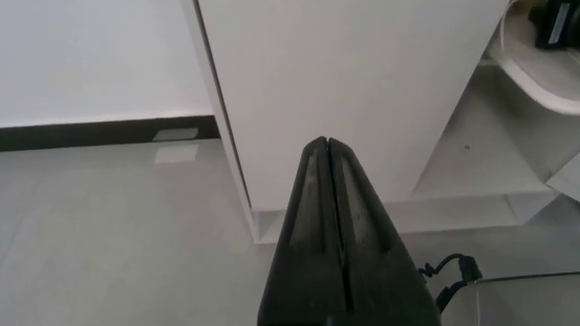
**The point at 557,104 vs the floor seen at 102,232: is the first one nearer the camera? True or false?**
true

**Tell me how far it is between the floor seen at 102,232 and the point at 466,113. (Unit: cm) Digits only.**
64.5

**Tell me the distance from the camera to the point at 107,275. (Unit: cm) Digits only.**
54.5

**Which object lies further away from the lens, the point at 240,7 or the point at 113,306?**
point at 113,306

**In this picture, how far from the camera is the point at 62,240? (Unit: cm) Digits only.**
57.6

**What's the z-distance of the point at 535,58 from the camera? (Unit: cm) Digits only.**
34.7

